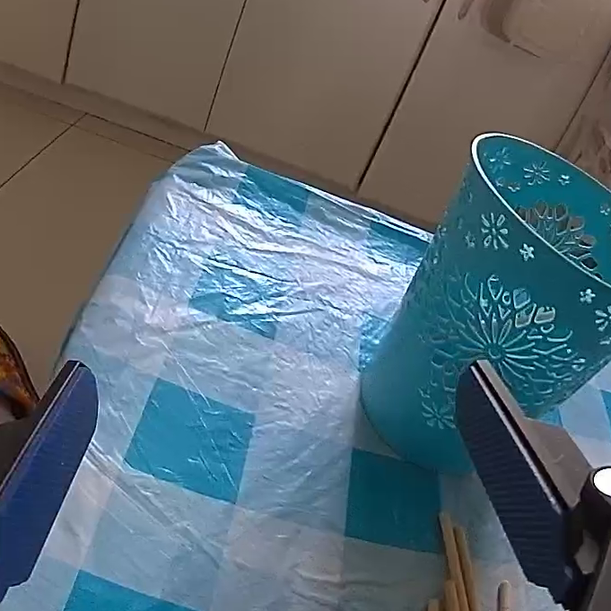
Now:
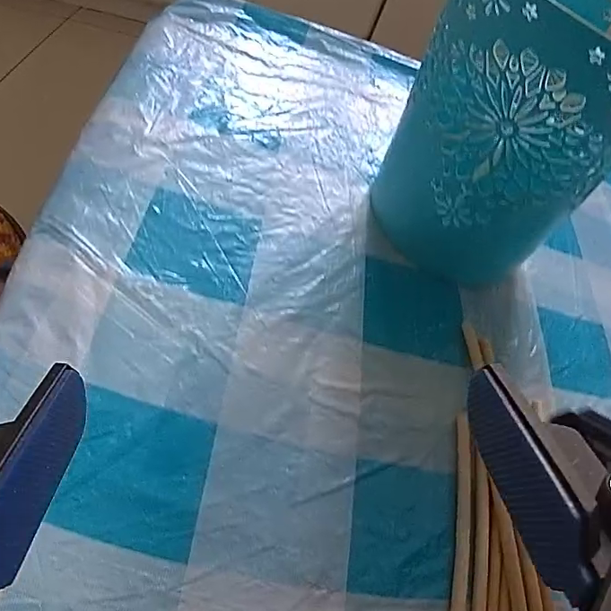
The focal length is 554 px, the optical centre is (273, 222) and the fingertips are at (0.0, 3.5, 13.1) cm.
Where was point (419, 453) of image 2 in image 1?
out of view
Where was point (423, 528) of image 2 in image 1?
out of view
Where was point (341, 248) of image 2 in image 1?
[329, 441]
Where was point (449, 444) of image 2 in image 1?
out of view
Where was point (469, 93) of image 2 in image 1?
[462, 318]
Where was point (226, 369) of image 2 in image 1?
[217, 564]
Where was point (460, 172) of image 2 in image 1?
[447, 385]
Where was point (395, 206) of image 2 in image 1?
[383, 404]
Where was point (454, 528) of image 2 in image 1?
out of view
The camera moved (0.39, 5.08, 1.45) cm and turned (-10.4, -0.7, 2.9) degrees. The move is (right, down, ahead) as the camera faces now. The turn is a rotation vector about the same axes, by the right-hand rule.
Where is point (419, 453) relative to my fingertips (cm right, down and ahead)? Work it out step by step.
Match in image 1: out of view, so can't triangulate
Estimated depth: about 20.9 cm
Right of the camera: about 6.0 cm
Down from the camera: about 9.6 cm
From the fingertips = (right, down, depth) - fingertips = (6.0, 9.6, 20.9) - (0.0, 3.5, 13.1) = (6.0, 6.1, 7.8) cm
If I closed now, would that point be between the fingertips? no
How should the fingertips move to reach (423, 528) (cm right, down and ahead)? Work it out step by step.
Match in image 1: out of view, so can't triangulate
Estimated depth: about 18.6 cm
Right of the camera: about 5.8 cm
Down from the camera: about 11.9 cm
From the fingertips = (right, down, depth) - fingertips = (5.8, 11.9, 18.6) - (0.0, 3.5, 13.1) = (5.8, 8.4, 5.5) cm
If I closed now, would that point be between the fingertips? no
